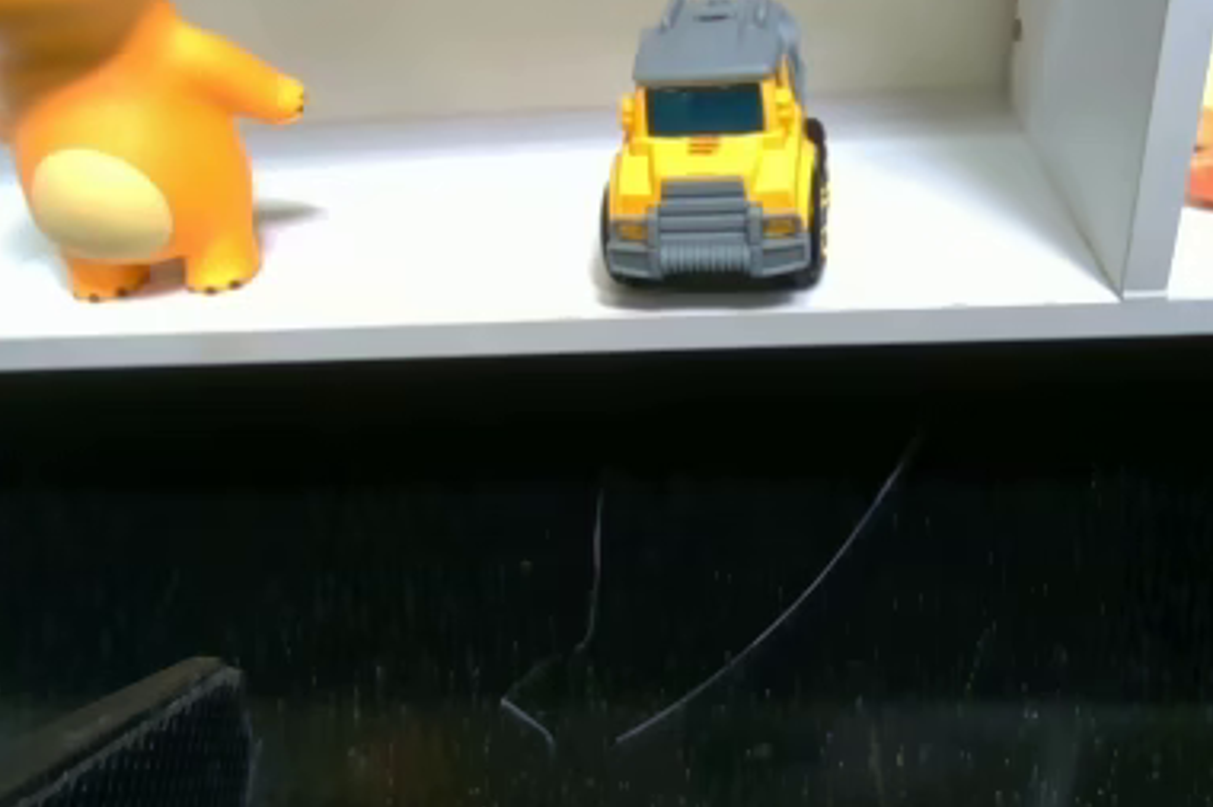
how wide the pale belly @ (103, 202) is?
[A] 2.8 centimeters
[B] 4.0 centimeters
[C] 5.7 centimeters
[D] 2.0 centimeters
[B]
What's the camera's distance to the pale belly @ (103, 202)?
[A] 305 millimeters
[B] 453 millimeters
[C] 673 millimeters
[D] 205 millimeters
[A]
